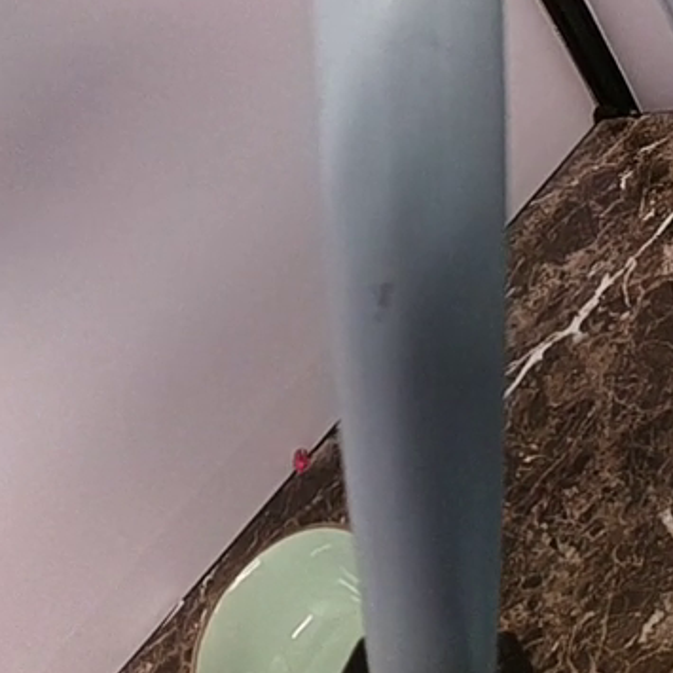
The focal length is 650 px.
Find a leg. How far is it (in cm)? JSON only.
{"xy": [408, 10], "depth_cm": 3.9}
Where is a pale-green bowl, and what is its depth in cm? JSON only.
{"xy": [281, 634], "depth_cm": 30.0}
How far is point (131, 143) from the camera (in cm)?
41.6
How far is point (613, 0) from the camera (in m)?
0.605
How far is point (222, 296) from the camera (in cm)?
46.4
